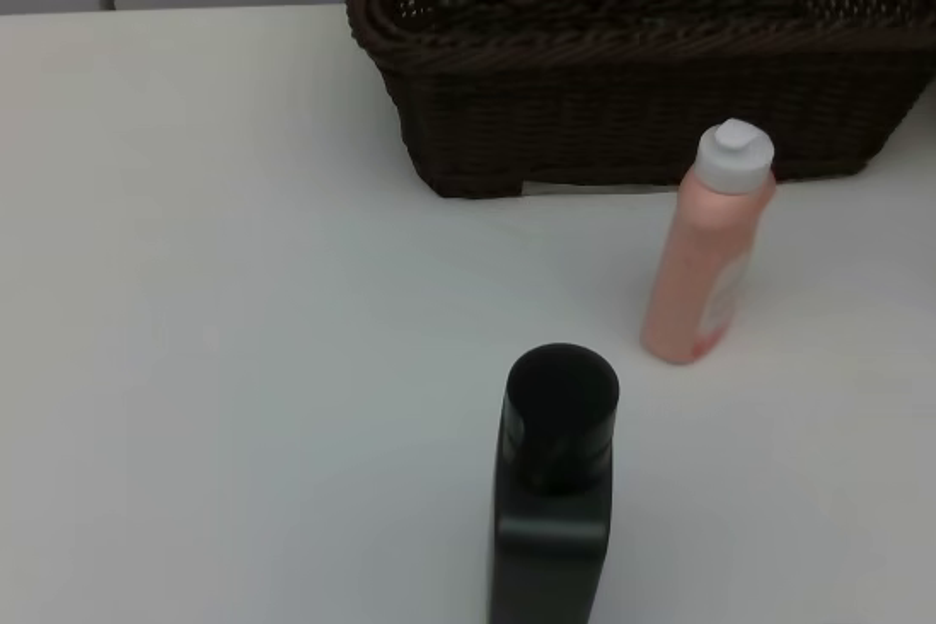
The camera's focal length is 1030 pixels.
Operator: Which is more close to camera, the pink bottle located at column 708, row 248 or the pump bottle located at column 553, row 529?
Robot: The pump bottle.
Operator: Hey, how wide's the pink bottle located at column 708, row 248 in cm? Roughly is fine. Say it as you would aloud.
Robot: Three centimetres.
